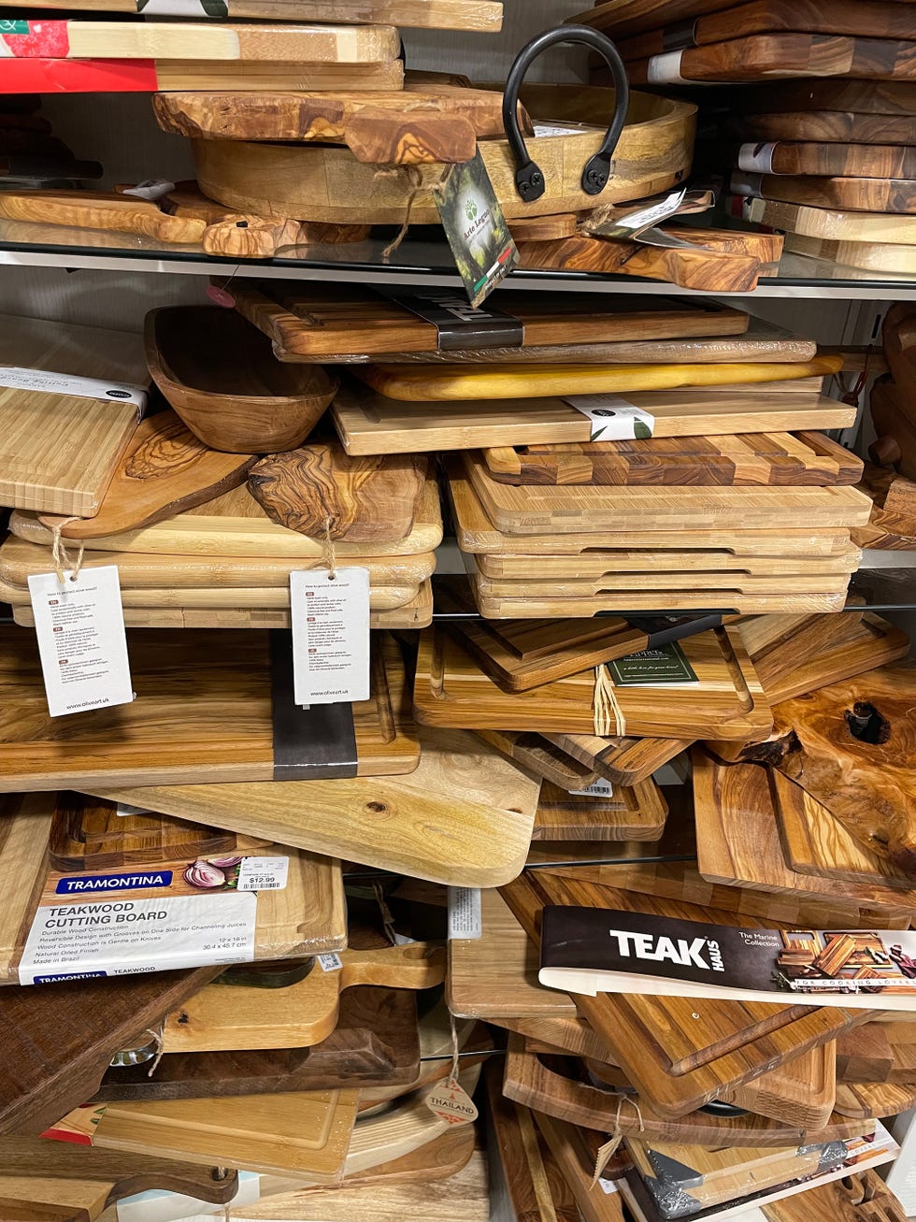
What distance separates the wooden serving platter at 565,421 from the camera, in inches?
Estimated at 45.7 inches.
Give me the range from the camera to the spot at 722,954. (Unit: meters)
Approximately 1.358 meters.
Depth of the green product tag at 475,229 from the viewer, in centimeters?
Around 99.3 centimeters.
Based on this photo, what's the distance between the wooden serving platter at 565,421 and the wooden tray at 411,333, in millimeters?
Straight line: 160 millimeters.
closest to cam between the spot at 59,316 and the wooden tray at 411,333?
The wooden tray at 411,333 is in front.
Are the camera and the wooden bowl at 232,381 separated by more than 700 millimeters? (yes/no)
Yes.
